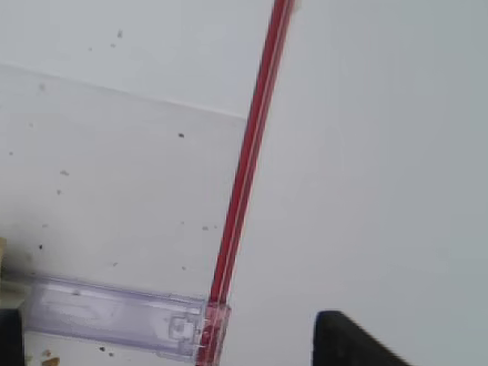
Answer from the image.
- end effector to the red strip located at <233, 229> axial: 7.4 inches
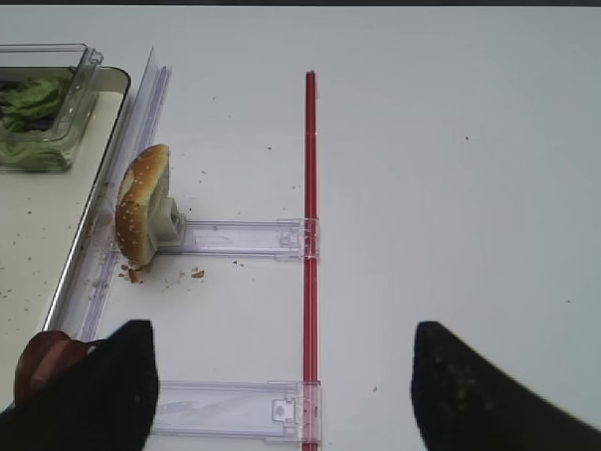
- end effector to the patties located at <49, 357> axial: 5.6 inches
